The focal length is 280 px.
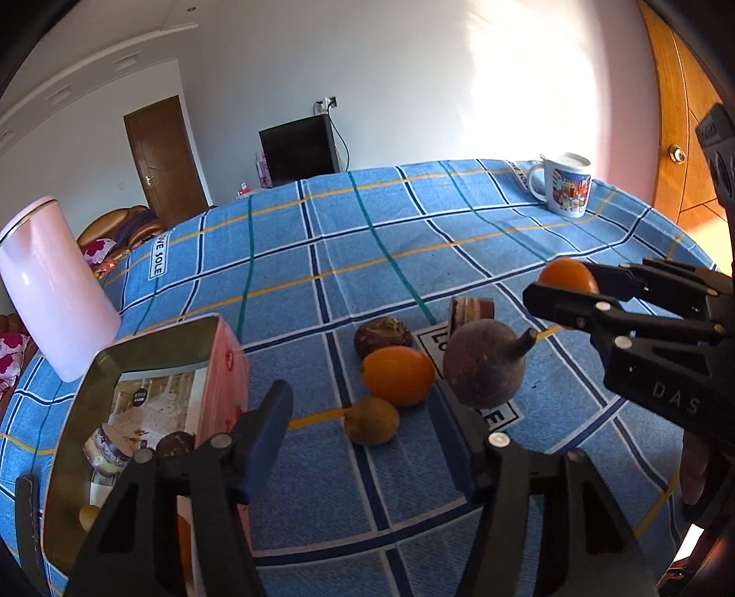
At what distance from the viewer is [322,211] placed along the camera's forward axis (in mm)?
361

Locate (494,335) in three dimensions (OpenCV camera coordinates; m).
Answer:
(0.069, 0.011, 0.131)

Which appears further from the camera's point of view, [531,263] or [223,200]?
[223,200]

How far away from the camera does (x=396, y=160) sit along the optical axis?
1334mm

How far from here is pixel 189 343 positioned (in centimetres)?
18.9

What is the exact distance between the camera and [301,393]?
0.577 ft

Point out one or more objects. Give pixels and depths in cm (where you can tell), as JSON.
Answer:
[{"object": "small cake", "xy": [470, 310], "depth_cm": 17.0}, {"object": "pink tin", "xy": [225, 367], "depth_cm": 15.6}, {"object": "dark purple fruit", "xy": [483, 363], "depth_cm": 12.7}, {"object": "brown wrinkled fruit", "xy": [383, 336], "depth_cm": 17.8}, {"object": "pink kettle", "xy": [50, 294]}, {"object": "kiwi", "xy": [371, 420], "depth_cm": 13.3}]

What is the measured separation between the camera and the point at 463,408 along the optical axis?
87 mm

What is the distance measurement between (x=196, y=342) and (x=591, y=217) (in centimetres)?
56.6

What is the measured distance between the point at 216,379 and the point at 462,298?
0.525 feet

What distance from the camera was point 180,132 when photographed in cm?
283.1

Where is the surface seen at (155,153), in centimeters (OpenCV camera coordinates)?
(-288.9, -227.7, 269.4)

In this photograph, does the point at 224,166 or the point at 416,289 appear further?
the point at 224,166

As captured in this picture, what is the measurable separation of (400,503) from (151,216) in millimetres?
3674

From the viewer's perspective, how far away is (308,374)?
18.7cm

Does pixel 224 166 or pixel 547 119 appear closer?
pixel 547 119

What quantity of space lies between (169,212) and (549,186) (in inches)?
174.84

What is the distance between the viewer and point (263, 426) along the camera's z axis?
0.08 meters
